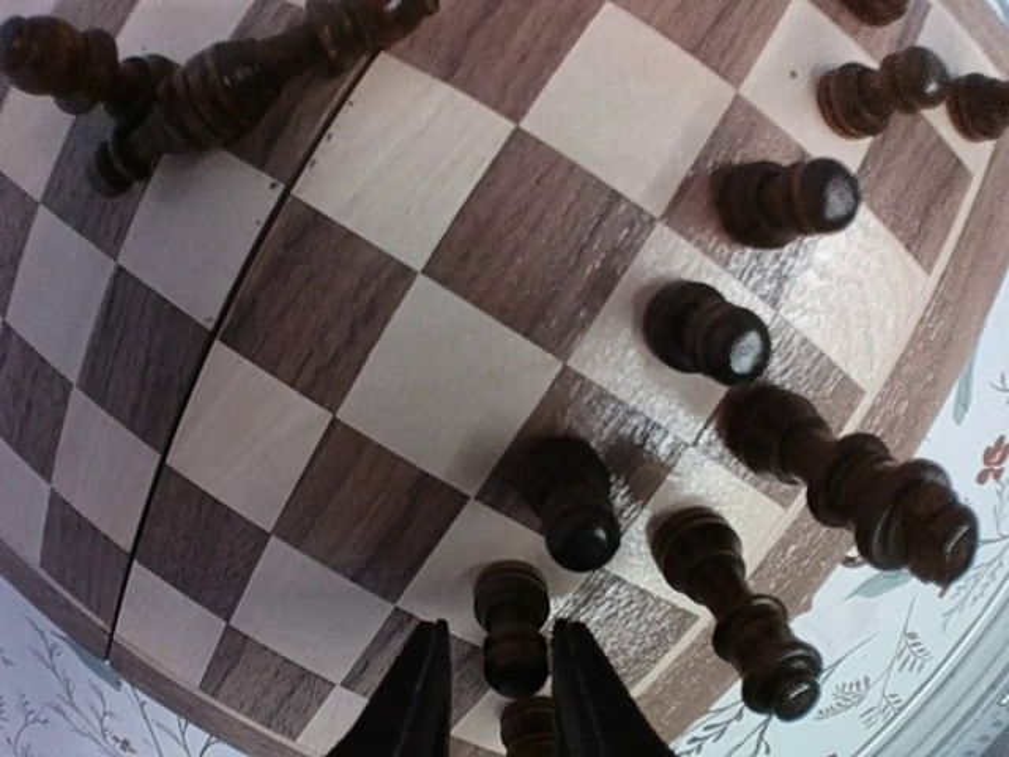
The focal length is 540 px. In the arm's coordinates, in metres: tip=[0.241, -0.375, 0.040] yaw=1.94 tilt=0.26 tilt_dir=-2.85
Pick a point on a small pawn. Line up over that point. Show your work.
Small pawn: pixel (699, 331)
Going straight down, the gripper lands at: (502, 643)
Gap right in the image ≈ 0.028 m
Gap up in the image ≈ 0.060 m
Image right, in the arm's axes = (cos(yaw), sin(yaw)) = (cos(1.94), sin(1.94)) = (-0.361, 0.933)
Image up, in the arm's axes = (-sin(yaw), cos(yaw)) = (-0.933, -0.361)
Move = gap right × image right + gap up × image up = 0.028 × (-0.361, 0.933) + 0.060 × (-0.933, -0.361) = (-0.066, 0.004) m
Target = tip + move = (0.241, -0.375) + (-0.066, 0.004) = (0.175, -0.371) m
Distance to move = √((-0.066)² + 0.004²) = 0.066 m
Lined up before moving (within 0.02 m)? 0.066 ≥ 0.02, so no
